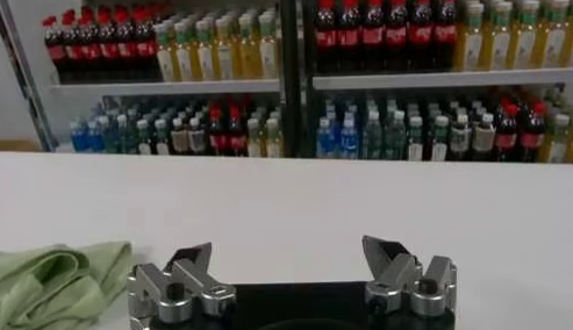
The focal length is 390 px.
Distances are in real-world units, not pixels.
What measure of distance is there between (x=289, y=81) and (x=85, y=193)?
0.770 meters

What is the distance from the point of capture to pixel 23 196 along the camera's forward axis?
0.541 metres

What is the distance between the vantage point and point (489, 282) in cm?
35.5

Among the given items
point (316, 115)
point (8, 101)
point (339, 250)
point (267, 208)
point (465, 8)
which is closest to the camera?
point (339, 250)

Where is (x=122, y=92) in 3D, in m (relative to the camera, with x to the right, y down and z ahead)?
(-0.585, -0.259, 1.360)

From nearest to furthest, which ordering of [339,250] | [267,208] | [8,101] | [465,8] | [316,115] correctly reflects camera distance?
[339,250] → [267,208] → [465,8] → [316,115] → [8,101]

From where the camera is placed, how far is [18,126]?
231.1cm

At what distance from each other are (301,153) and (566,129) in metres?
0.823

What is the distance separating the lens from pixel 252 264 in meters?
0.395

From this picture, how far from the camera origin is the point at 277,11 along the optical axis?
109.1cm

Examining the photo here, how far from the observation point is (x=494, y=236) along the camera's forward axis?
16.13 inches

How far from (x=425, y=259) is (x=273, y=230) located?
165 mm

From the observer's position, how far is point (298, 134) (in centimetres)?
129.4

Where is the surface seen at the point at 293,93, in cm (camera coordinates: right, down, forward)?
(2.1, -22.4, 121.5)

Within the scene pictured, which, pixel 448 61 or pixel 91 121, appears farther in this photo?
pixel 91 121

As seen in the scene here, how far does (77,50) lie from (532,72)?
58.29 inches

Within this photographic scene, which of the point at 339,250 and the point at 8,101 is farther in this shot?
the point at 8,101

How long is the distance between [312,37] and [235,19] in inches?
11.06

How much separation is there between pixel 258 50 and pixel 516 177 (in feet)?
3.060

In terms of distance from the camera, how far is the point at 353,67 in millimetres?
1229

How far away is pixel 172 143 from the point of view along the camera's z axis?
144.8 centimetres

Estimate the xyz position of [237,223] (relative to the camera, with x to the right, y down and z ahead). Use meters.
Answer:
(-0.058, 0.070, 0.456)
